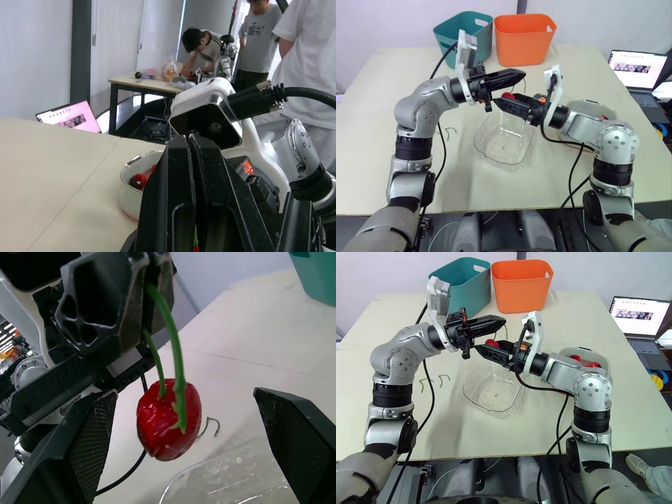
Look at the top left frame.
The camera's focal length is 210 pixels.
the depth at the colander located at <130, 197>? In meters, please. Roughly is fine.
About 0.34 meters
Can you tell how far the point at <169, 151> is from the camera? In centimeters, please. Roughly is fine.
About 8 centimeters
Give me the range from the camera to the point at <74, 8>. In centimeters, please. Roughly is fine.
About 121 centimeters
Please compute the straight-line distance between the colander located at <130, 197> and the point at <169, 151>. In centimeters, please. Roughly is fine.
About 29 centimeters
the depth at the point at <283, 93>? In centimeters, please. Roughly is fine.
About 12 centimeters
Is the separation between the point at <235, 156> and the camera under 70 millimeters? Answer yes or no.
No
